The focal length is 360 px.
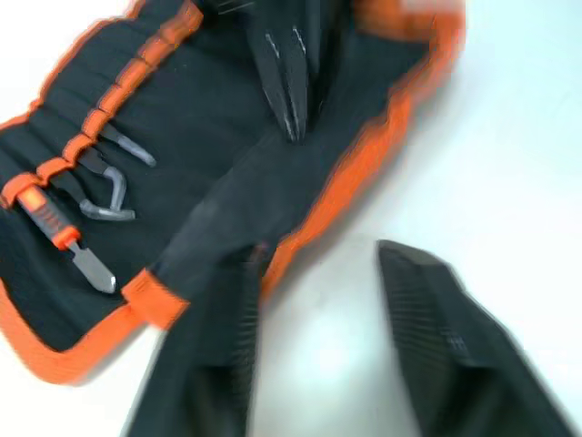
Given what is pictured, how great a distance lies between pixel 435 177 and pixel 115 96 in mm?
152

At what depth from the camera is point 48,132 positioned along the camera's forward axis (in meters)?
0.18

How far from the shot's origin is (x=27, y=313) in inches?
4.75

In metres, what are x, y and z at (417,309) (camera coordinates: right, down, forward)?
(0.027, 0.019, 0.074)

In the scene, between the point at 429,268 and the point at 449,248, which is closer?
the point at 429,268

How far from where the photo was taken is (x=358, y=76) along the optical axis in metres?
0.13

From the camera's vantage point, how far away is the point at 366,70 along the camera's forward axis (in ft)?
0.41

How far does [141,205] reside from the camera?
0.14 metres

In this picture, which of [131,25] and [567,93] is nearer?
[567,93]

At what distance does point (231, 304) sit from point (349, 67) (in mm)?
98

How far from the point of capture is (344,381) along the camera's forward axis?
3.66 inches

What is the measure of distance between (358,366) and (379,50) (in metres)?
0.10

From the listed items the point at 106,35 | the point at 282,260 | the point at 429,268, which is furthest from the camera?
the point at 106,35

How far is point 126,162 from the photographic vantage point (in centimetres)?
15.8

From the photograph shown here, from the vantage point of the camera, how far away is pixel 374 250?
0.357 ft

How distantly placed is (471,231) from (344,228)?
3.8 centimetres

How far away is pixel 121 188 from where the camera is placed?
0.15m

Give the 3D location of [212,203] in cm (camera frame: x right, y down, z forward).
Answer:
(-2.4, -0.5, 11.5)

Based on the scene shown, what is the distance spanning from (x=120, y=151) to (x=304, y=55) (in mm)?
96

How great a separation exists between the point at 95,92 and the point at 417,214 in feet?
0.55

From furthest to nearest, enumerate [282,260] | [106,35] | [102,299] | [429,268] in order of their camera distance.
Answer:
[106,35], [102,299], [282,260], [429,268]

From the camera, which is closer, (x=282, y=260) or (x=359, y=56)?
(x=282, y=260)

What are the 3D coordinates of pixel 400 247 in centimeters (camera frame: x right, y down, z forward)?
(2.9, 0.7, 9.0)
